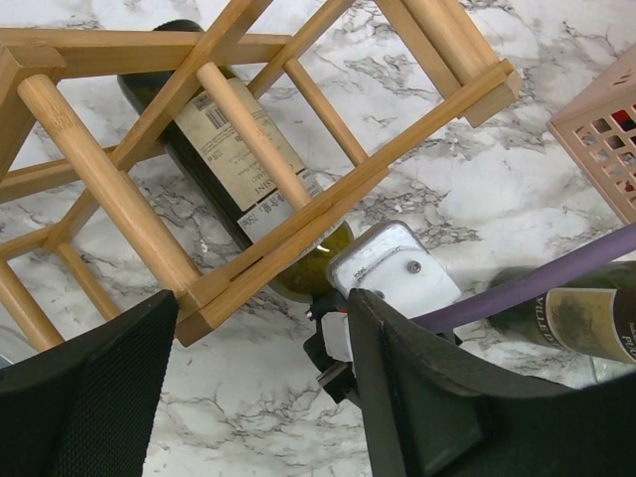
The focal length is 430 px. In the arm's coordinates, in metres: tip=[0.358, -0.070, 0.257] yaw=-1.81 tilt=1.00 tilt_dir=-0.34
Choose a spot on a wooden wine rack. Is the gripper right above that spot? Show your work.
Wooden wine rack: pixel (101, 187)
Where the gripper would land: (226, 296)
Error right in the picture ≈ -0.057 m
Error up in the picture ≈ 0.040 m
Picture right, in the arm's axes = (cos(yaw), sin(yaw)) = (cos(-1.81), sin(-1.81)) = (-0.237, -0.972)
Picture up, in the arm's axes = (-sin(yaw), cos(yaw)) = (0.972, -0.237)
Move = error right × picture right + error up × picture up = -0.057 × (-0.237, -0.972) + 0.040 × (0.972, -0.237) = (0.052, 0.046) m
Goal = tip + move = (0.358, -0.070) + (0.052, 0.046) = (0.410, -0.024) m
Distance to move = √(0.052² + 0.046²) = 0.069 m
Lined up (within 0.02 m)? 0.069 ≥ 0.02, so no
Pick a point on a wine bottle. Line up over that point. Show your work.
Wine bottle: pixel (246, 175)
Where the gripper would land: (226, 296)
Error right in the picture ≈ 0.006 m
Error up in the picture ≈ 0.079 m
Picture right, in the arm's axes = (cos(yaw), sin(yaw)) = (cos(-1.81), sin(-1.81)) = (-0.237, -0.972)
Picture up, in the arm's axes = (-sin(yaw), cos(yaw)) = (0.972, -0.237)
Move = error right × picture right + error up × picture up = 0.006 × (-0.237, -0.972) + 0.079 × (0.972, -0.237) = (0.075, -0.025) m
Goal = tip + move = (0.358, -0.070) + (0.075, -0.025) = (0.433, -0.095) m
Distance to move = √(0.075² + (-0.025)²) = 0.079 m
Lined up before moving (within 0.02 m)? 0.079 ≥ 0.02, so no
